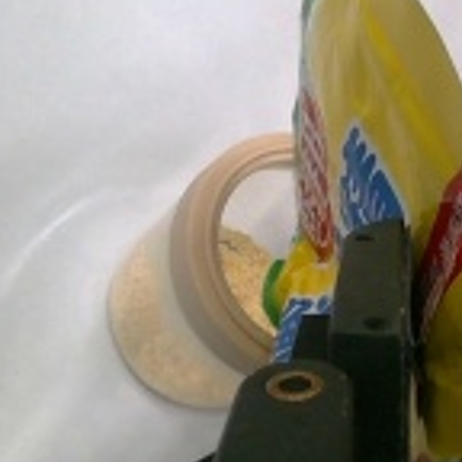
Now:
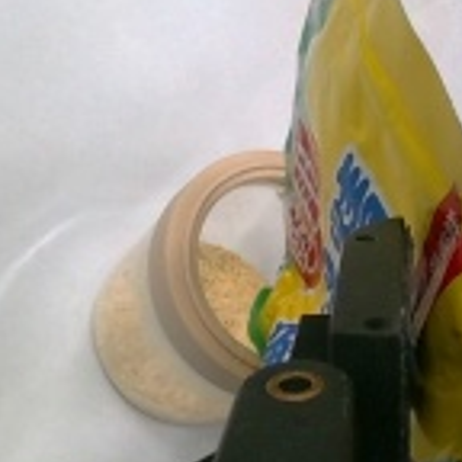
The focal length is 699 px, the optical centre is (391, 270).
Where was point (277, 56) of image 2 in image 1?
[296, 38]
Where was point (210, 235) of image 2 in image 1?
[229, 216]
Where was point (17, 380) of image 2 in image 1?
[32, 357]
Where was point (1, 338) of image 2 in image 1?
[17, 315]
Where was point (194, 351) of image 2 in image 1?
[212, 333]
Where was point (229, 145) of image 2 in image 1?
[247, 128]
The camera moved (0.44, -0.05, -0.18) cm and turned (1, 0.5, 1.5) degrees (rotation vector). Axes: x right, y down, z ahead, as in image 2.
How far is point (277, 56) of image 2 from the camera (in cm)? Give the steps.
Same point in image 1: (296, 38)
Lens distortion: small
With the camera's turn undone = (296, 38) rotated by (-1, -0.5, -1.5) degrees = (284, 54)
Disparity in x = 284 - 277 = 7 px, too small to triangulate
Depth: about 35.7 cm
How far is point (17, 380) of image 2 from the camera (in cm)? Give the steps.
Same point in image 1: (32, 357)
Lens distortion: small
With the camera's turn undone = (32, 357) rotated by (-1, -0.5, -1.5) degrees = (26, 379)
Disparity in x = 26 - 17 = 9 px, too small to triangulate
Depth: about 25.0 cm
